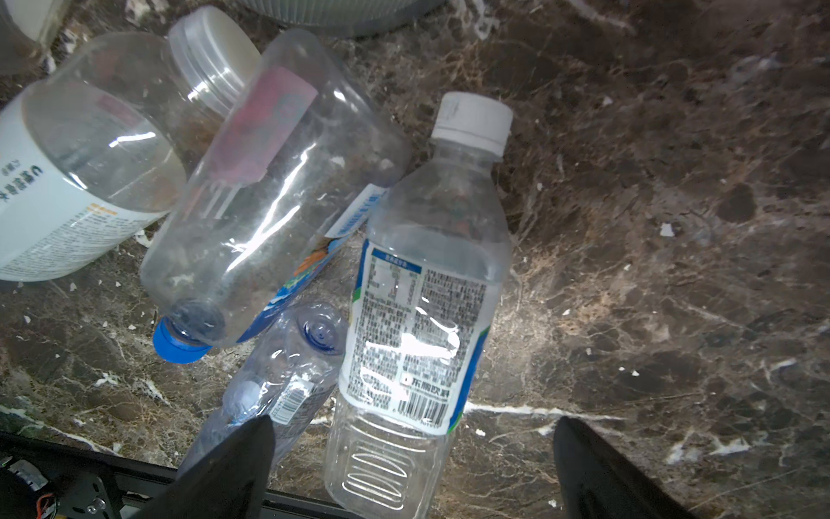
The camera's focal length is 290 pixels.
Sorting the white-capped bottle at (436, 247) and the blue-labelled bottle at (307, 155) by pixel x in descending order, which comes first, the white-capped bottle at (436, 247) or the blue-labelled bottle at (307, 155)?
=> The white-capped bottle
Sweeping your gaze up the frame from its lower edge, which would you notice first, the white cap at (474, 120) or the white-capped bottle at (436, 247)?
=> The white-capped bottle
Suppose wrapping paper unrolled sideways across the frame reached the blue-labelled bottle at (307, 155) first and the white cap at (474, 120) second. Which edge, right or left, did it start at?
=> Left
